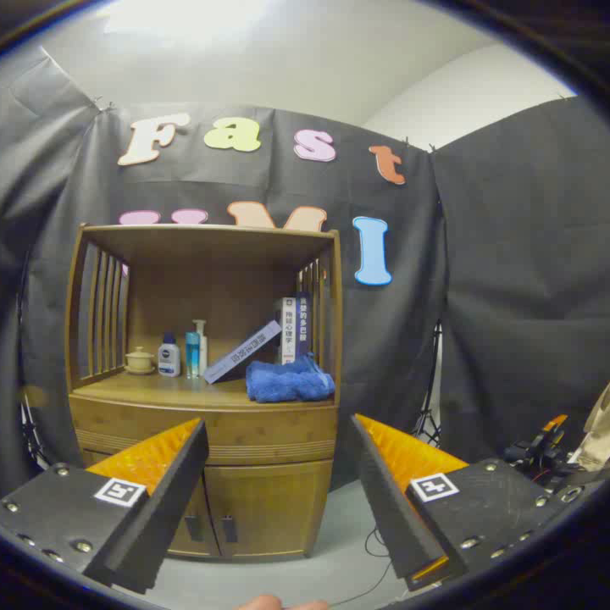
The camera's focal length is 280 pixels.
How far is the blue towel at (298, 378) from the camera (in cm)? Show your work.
True span ~ 16.1 cm
Endpoints: (246, 385), (329, 375)
Span in the image = sqrt((329 - 246)**2 + (385 - 375)**2) = 84 px
Depth = focal length * true span / span in the image = 280 * 16.1 / 84 = 53.7 cm
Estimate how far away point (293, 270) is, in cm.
88.6
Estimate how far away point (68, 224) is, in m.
0.745
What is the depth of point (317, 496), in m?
0.512
